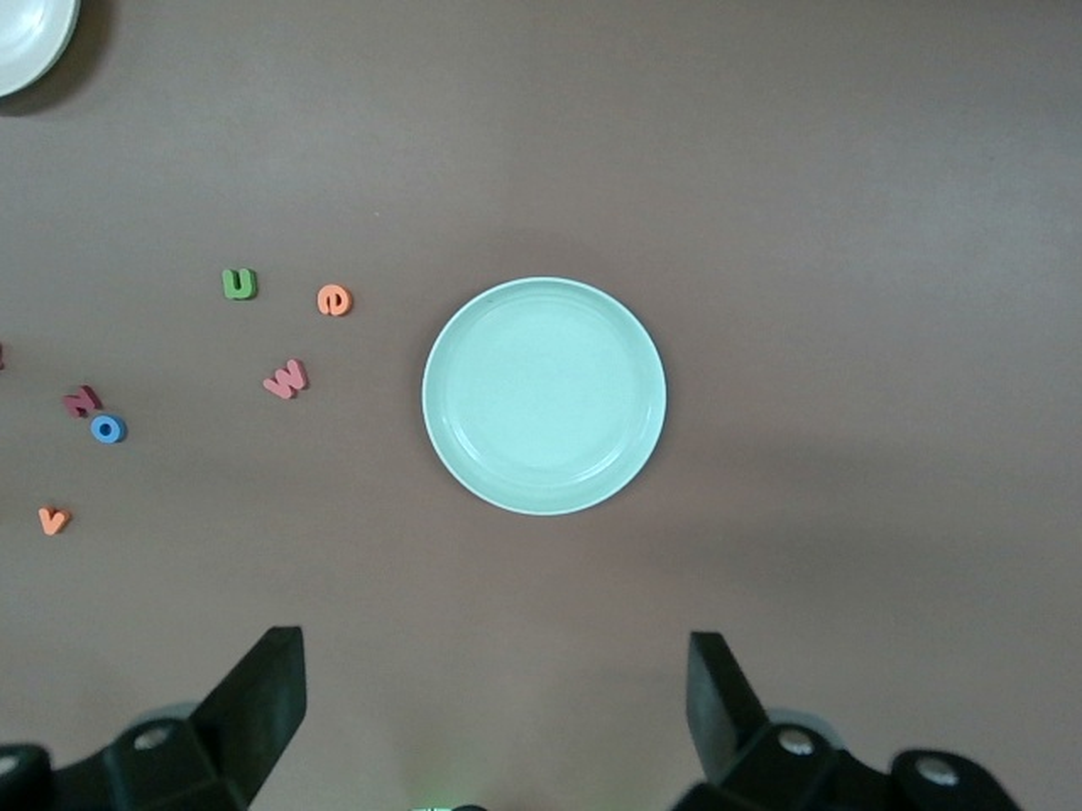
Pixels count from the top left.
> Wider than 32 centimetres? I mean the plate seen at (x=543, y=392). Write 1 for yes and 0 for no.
0
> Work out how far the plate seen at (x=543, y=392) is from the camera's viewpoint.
It's about 21.9 inches away.
